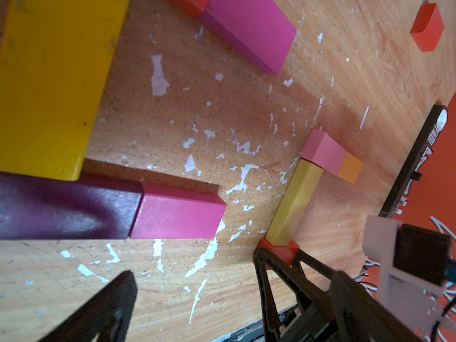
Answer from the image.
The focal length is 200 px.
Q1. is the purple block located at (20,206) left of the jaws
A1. Yes

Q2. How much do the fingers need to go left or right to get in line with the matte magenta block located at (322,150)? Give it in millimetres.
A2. Right: 88 millimetres

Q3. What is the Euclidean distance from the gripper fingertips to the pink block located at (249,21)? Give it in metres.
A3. ~0.126 metres

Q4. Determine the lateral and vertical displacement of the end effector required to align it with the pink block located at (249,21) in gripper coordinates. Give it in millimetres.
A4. Right: 9 millimetres, up: 106 millimetres

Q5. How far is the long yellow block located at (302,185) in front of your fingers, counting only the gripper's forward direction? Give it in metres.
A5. ~0.107 metres

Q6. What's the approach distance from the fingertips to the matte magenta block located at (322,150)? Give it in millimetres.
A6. ~118 millimetres

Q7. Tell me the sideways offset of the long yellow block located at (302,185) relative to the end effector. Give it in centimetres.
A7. Right: 7.1 centimetres

